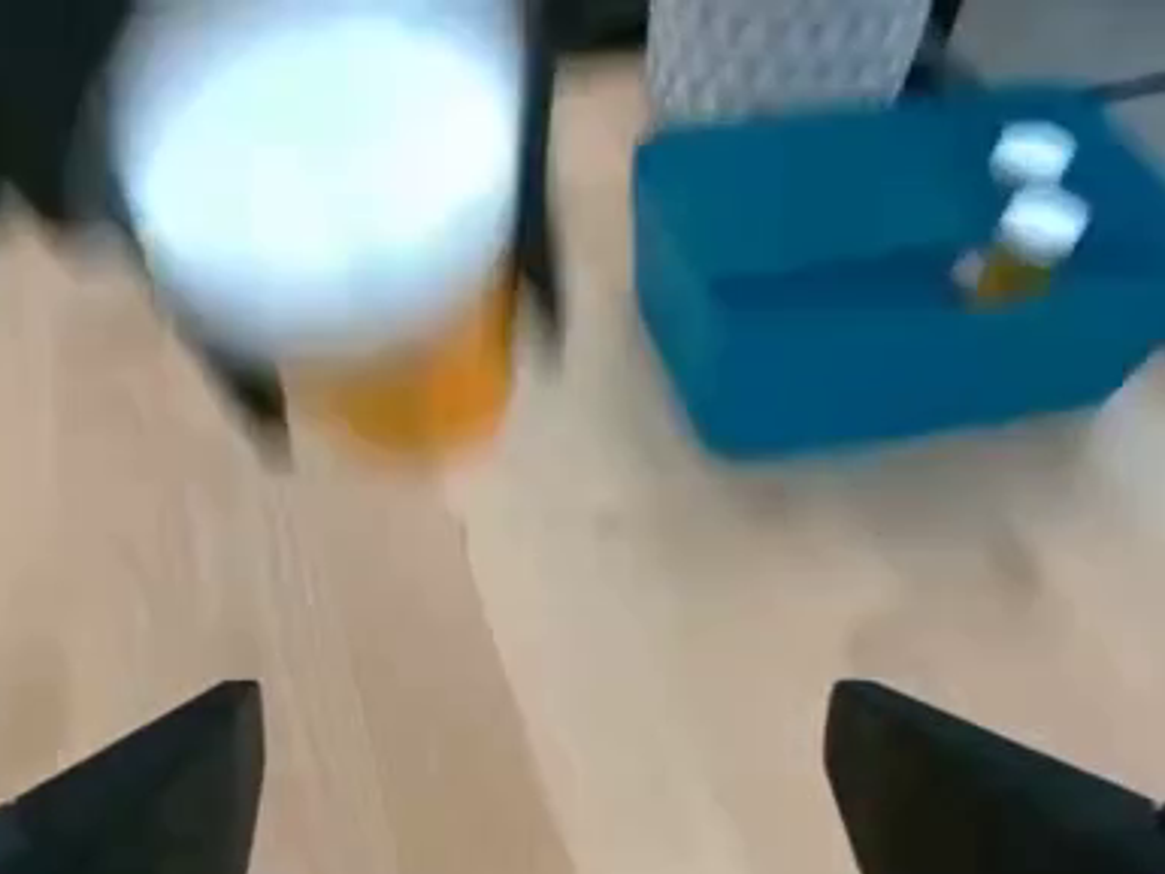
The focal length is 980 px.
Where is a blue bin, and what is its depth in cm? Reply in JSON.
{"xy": [812, 213], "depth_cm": 41.2}
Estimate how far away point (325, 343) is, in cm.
10.5
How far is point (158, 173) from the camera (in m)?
0.107
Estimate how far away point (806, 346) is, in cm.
31.4
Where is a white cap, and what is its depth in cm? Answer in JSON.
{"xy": [1033, 152], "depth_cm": 36.5}
